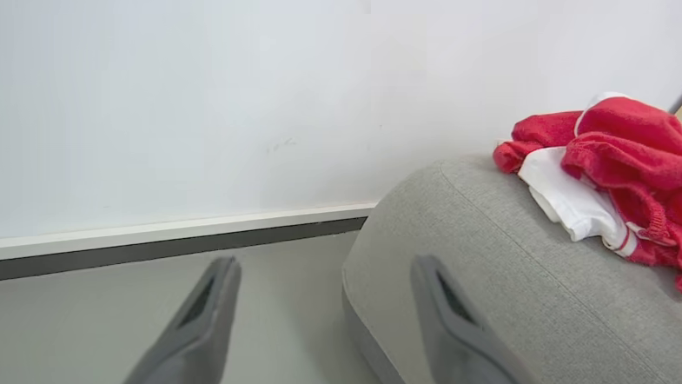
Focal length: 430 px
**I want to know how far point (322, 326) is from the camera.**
roughly 68.0 centimetres

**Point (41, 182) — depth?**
roughly 49.6 centimetres

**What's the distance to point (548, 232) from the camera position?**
roughly 44.5 centimetres

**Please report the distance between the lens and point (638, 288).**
roughly 40.1 centimetres

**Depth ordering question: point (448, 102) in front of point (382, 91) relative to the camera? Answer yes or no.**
no

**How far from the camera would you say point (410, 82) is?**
roughly 74.4 centimetres

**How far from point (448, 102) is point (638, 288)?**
roughly 51.0 centimetres

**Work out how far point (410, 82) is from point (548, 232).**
roughly 38.7 centimetres

